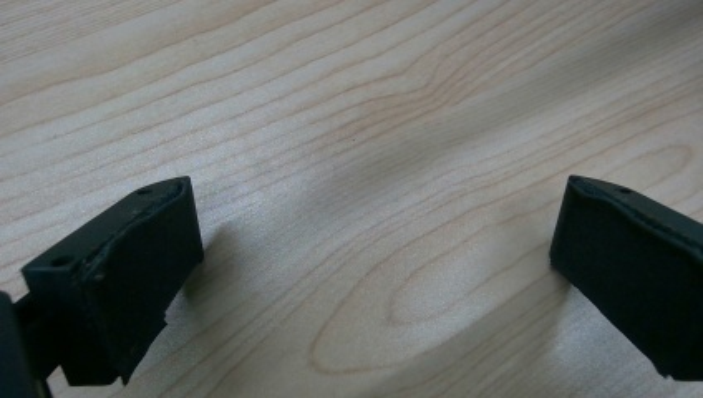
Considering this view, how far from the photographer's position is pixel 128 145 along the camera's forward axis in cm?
10.6

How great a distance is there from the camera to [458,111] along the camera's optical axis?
114 mm

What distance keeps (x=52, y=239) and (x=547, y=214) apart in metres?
0.135

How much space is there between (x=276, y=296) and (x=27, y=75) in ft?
0.358

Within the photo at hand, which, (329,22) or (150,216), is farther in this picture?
(329,22)

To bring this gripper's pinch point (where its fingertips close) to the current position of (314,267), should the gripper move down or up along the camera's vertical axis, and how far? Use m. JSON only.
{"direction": "down", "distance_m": 0.022}

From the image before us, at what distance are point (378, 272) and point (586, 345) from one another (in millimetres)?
54

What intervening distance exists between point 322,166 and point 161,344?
6.1 centimetres

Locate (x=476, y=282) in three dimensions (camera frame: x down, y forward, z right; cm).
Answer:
(2.2, 9.3, 3.2)

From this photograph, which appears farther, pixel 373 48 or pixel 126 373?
pixel 373 48

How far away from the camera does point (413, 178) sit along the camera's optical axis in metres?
0.104

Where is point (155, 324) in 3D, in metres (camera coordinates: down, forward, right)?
(0.024, 0.068, -0.037)

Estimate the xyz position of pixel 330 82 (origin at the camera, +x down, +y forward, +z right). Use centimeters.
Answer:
(-3.8, 11.7, -0.7)

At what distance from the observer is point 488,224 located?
0.326 feet

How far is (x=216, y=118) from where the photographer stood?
0.111m

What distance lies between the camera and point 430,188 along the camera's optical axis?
0.339ft

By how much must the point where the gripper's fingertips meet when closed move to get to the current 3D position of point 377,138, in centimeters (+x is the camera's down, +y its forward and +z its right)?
(-1.4, 0.2, 0.3)

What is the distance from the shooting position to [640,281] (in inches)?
2.50

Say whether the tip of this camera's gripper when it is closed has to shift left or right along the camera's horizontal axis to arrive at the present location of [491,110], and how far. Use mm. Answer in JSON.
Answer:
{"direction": "right", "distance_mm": 40}

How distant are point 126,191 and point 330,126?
0.061 metres

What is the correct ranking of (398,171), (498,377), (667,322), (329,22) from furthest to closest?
(329,22) > (398,171) > (498,377) > (667,322)

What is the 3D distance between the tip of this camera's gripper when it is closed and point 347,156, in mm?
10

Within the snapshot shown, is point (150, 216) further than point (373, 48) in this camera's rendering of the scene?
No

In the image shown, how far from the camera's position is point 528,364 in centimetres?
8.6

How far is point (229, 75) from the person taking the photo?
117 mm

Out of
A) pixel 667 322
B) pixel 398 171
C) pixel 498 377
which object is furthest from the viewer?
pixel 398 171

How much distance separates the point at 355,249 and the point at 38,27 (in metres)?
0.133
